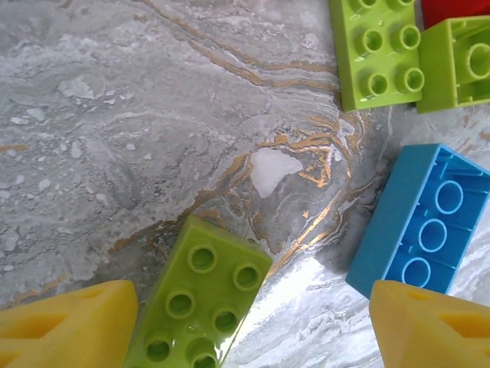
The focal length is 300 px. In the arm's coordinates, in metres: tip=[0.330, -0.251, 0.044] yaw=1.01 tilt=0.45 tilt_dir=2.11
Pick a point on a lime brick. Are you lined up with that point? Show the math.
Lime brick: pixel (377, 34)
Spot straight below the gripper: (248, 289)
Gap right in the image: about 0.052 m
Gap up in the image: about 0.089 m
Image right, in the arm's axes = (cos(yaw), sin(yaw)) = (cos(1.01), sin(1.01)) = (0.532, 0.847)
Image up, in the arm's axes = (-sin(yaw), cos(yaw)) = (-0.847, 0.532)
Move = gap right * image right + gap up * image up = 0.052 * (0.532, 0.847) + 0.089 * (-0.847, 0.532) = (-0.048, 0.091) m
Target = tip + move = (0.330, -0.251) + (-0.048, 0.091) = (0.282, -0.160) m
Distance to move = sqrt((-0.048)^2 + 0.091^2) = 0.103 m
Lined up (within 0.02 m)? 0.103 >= 0.02, so no
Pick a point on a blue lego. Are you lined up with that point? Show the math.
Blue lego: pixel (434, 197)
Spot straight below the gripper: (248, 289)
Gap right in the image: about 0.071 m
Gap up in the image: about 0.028 m
Image right, in the arm's axes = (cos(yaw), sin(yaw)) = (cos(1.01), sin(1.01)) = (0.532, 0.847)
Image up, in the arm's axes = (-sin(yaw), cos(yaw)) = (-0.847, 0.532)
Move = gap right * image right + gap up * image up = 0.071 * (0.532, 0.847) + 0.028 * (-0.847, 0.532) = (0.014, 0.075) m
Target = tip + move = (0.330, -0.251) + (0.014, 0.075) = (0.344, -0.176) m
Distance to move = sqrt(0.014^2 + 0.075^2) = 0.076 m
Lined up (within 0.02 m)? 0.076 >= 0.02, so no
